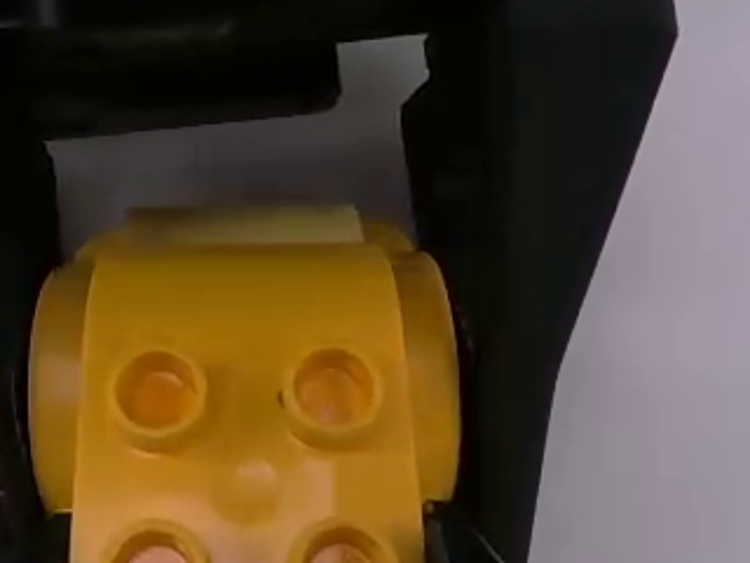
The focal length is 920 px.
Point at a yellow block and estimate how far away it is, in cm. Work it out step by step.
Location: (249, 435)
Edge pixels: (45, 493), (446, 493)
Apparent size = 446 - 45 = 401 px
Actual size: about 4.1 cm
Depth = focal length * actual size / apparent size = 920 * 4.1 / 401 = 9.4 cm
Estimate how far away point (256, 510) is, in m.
0.083
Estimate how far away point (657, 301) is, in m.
0.147
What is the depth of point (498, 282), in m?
0.097
